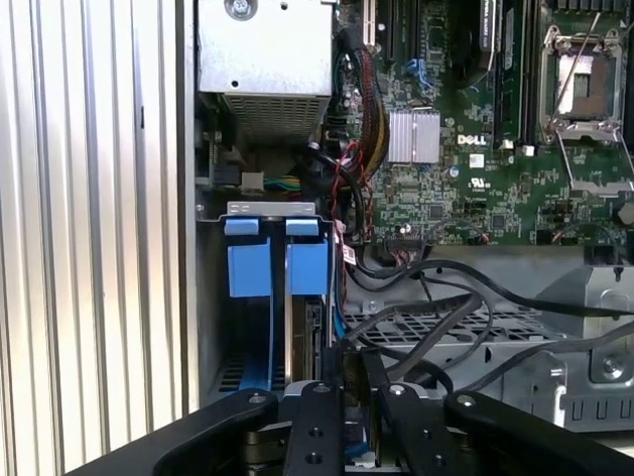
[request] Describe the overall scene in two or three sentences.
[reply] The inside of an opened desktop computer or workstation is seen from above, with a green circuit board at the upper right and a silver metal box at the top. Blue plastic pieces sit in a metal bay near the middle, and black cables run across the lower right. Dark gripper fingers reach in from the bottom edge, and a ridged, pale metallic surface lies along the left.
[request] How far from the camera would you say point (144,133) is?
[reply] 13.3 inches
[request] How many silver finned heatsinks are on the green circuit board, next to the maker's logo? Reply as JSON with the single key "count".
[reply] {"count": 1}
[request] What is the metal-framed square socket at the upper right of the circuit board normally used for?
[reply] Holding a computer's processor
